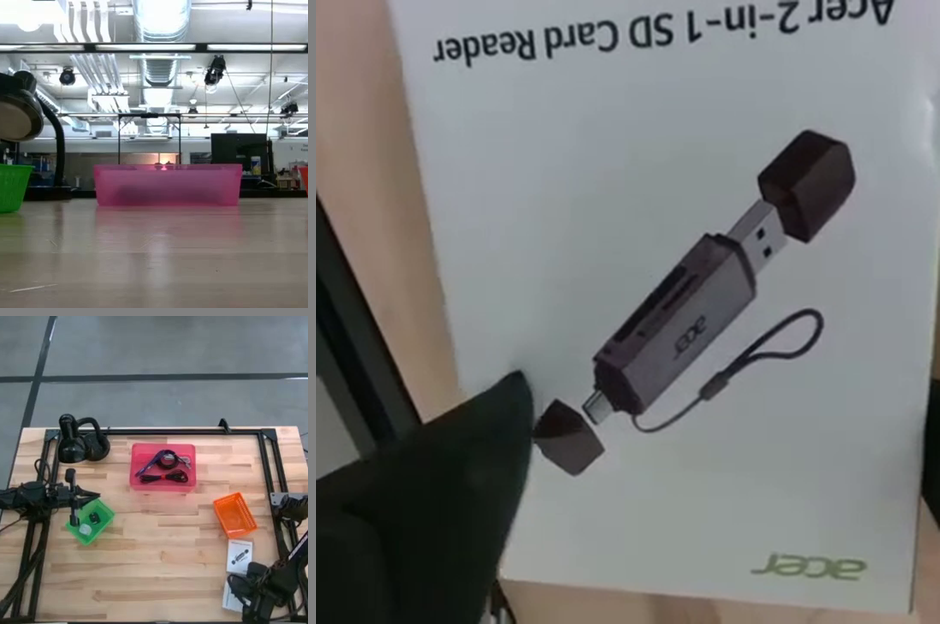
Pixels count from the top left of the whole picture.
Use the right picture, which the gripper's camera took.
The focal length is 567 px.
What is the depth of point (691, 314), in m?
0.088
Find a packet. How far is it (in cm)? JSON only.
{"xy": [698, 207], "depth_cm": 8.4}
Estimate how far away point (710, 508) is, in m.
0.100
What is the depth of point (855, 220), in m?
0.081
